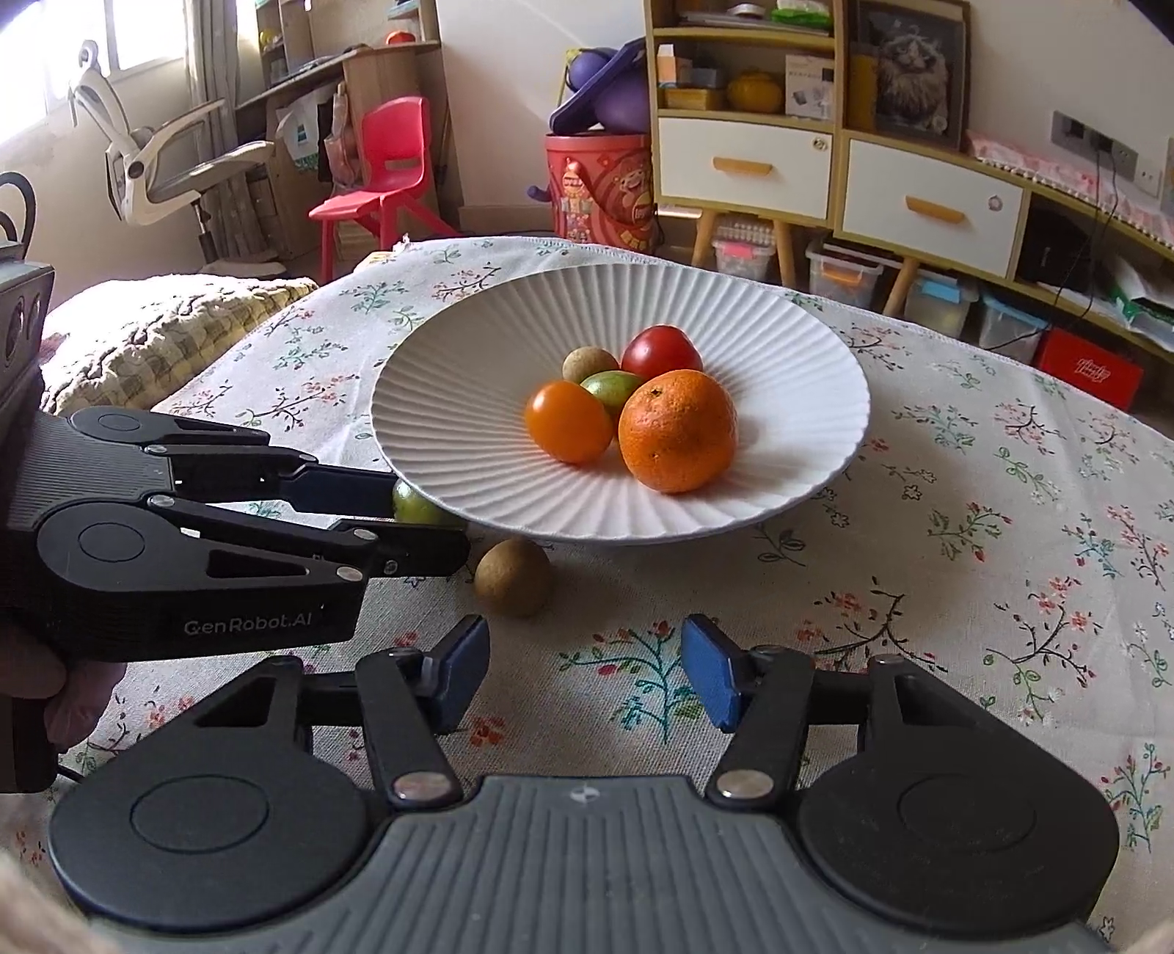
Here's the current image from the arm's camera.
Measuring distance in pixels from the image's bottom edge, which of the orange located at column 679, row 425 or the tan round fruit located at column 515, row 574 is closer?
The tan round fruit

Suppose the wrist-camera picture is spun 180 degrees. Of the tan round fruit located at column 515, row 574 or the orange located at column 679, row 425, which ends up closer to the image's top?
The tan round fruit

